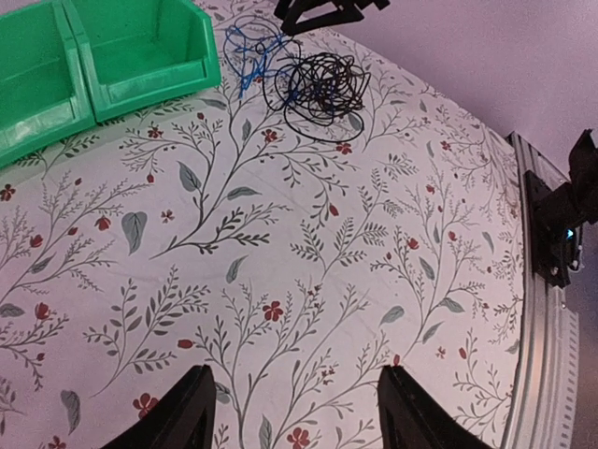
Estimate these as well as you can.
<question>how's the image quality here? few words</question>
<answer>Dim, soft and a bit grainy, with a pinkish tint</answer>
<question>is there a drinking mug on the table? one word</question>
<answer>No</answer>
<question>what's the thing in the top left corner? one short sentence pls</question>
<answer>It's a green plastic bin with a divider between its compartments.</answer>
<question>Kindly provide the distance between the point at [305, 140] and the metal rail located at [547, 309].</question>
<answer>about 0.342 m</answer>
